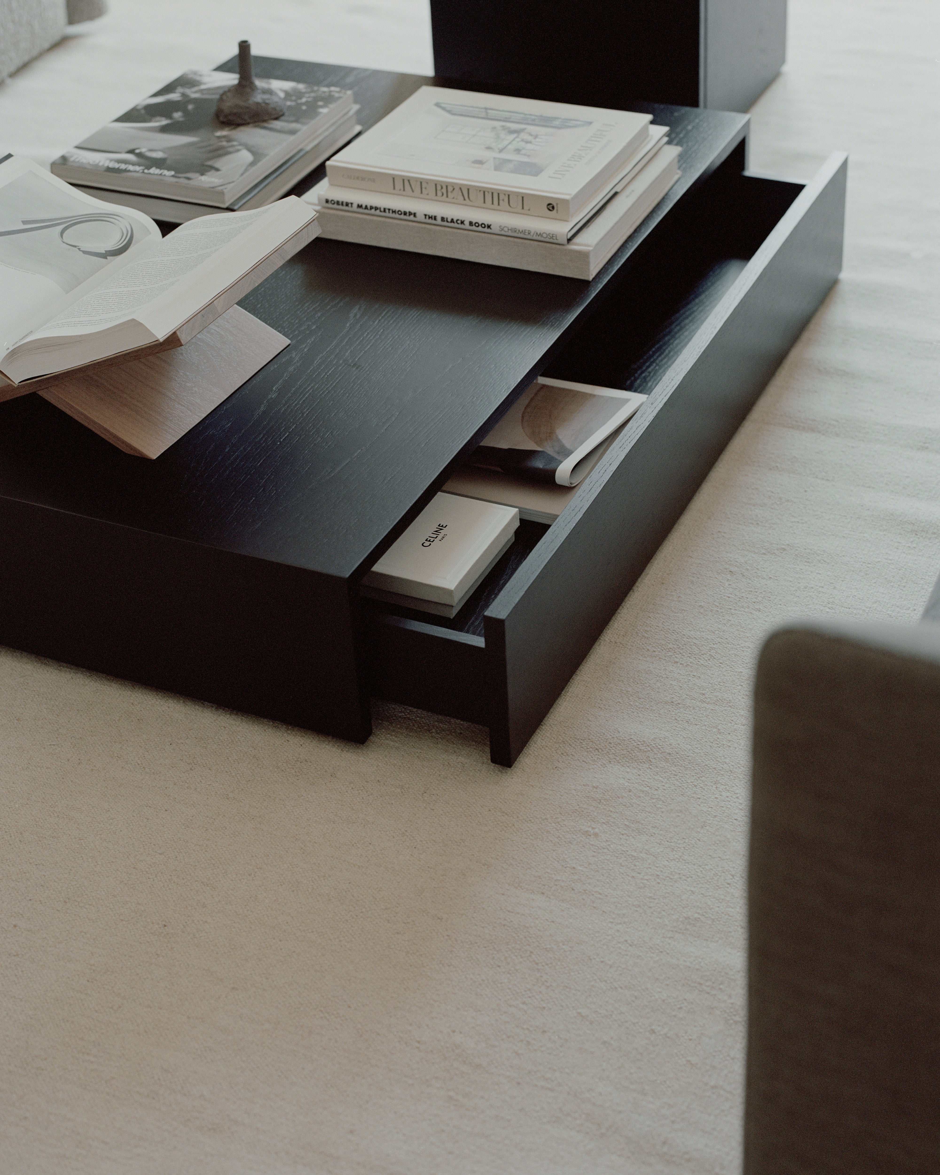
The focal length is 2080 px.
Ranking the black and white photo book cover near (200, 140) and the point at (847, 81) by depth, the farther comes out as the point at (847, 81).
From where the picture was taken, the open book page near (179, 274) is about 2.1 m away.
For the point at (914, 798) versus the point at (337, 250), the deeper object is the point at (337, 250).
The white book cover near (482, 219) sits 2.3 m from the camera.
The distance between the camera and the point at (533, 323) comes out to 2.2 m.
The black and white photo book cover near (200, 140) and the white book cover near (482, 219) sit about 0.4 m from each other.
